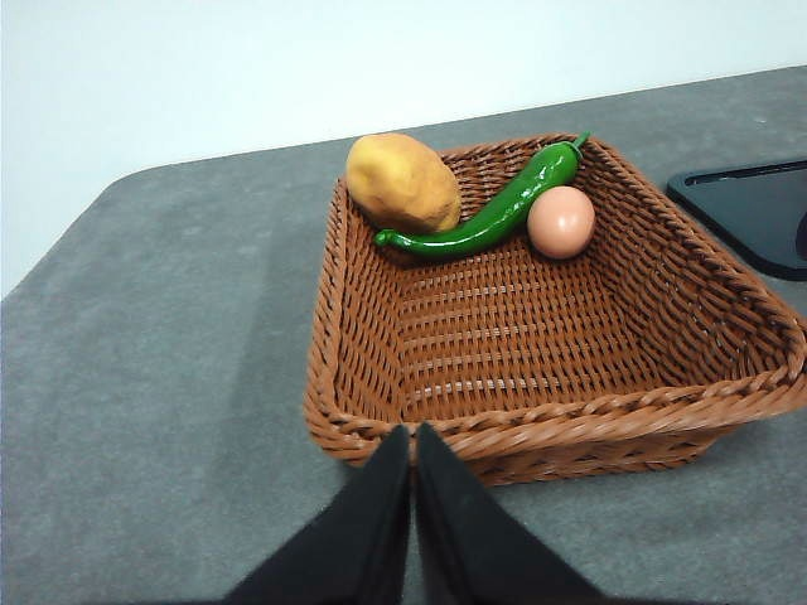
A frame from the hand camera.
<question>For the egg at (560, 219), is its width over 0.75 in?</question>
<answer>yes</answer>
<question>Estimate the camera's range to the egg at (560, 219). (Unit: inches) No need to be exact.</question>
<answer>14</answer>
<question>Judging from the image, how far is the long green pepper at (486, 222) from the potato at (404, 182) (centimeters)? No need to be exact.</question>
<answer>7</answer>
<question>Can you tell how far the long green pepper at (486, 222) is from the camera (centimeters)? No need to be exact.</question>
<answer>39</answer>
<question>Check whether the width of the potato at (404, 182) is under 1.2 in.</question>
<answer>no</answer>
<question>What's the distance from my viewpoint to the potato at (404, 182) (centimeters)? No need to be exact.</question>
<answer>36</answer>
